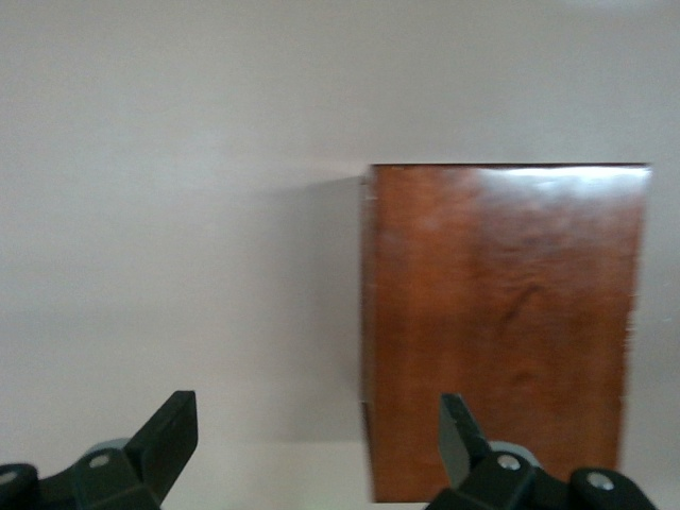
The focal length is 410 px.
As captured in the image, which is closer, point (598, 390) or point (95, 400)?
point (598, 390)

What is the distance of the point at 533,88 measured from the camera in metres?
0.571

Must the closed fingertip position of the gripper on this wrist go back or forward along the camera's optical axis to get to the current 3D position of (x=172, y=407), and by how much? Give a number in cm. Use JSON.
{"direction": "back", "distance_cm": 2.7}

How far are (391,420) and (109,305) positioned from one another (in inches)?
17.88

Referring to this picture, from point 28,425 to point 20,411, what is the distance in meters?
0.025

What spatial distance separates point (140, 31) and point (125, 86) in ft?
0.251

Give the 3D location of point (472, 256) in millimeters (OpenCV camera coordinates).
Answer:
(122, -3, 389)

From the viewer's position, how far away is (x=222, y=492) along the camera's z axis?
656mm

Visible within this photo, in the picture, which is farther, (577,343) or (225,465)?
(225,465)

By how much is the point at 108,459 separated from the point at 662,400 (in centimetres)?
78.8

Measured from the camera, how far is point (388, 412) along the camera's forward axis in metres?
0.410

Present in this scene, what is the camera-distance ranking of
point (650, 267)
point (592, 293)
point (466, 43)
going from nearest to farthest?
point (592, 293) → point (466, 43) → point (650, 267)

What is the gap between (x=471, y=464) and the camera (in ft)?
0.370

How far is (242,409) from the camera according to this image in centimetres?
63.6

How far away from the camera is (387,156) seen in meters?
0.583

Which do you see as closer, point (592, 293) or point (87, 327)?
point (592, 293)

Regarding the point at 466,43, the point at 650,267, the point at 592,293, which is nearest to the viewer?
the point at 592,293

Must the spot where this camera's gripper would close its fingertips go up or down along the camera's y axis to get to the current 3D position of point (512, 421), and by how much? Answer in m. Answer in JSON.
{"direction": "down", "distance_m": 0.101}

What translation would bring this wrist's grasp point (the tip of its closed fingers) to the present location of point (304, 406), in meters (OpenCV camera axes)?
(-0.050, 0.165, 0.471)

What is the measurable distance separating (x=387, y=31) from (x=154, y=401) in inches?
25.26

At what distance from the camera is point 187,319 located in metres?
0.615

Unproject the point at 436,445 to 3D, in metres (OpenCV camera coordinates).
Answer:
(0.094, 0.189, 0.416)

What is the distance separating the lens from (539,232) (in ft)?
1.269

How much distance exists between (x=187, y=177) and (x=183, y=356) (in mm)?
267

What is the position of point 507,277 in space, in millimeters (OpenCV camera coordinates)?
(157, 17, 392)

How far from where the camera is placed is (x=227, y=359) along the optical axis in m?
0.624

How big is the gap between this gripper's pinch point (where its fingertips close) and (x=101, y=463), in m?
0.080
